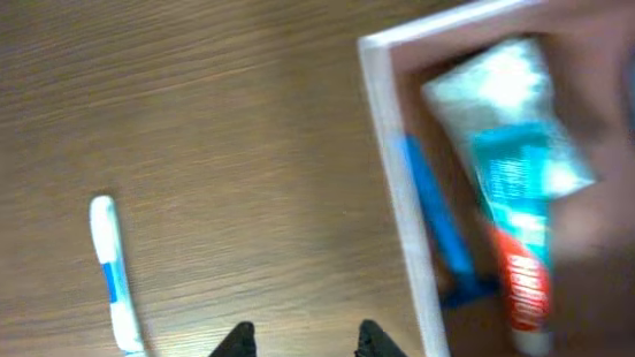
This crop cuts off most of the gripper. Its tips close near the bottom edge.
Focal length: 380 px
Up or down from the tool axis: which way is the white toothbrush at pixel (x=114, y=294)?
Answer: Down.
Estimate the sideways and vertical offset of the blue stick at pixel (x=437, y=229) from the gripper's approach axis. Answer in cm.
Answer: Right 8.3 centimeters and down 4.7 centimeters.
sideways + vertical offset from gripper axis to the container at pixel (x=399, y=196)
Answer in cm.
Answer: Right 5.9 centimeters and down 2.9 centimeters.
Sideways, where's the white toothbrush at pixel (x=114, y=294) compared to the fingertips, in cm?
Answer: Left 15.2 centimeters.
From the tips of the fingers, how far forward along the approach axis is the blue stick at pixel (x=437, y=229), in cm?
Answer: 14.1 centimeters.
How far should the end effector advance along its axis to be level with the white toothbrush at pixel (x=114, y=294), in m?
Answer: 0.158 meters.
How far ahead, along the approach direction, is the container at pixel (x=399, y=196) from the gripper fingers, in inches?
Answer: 6.0 inches.
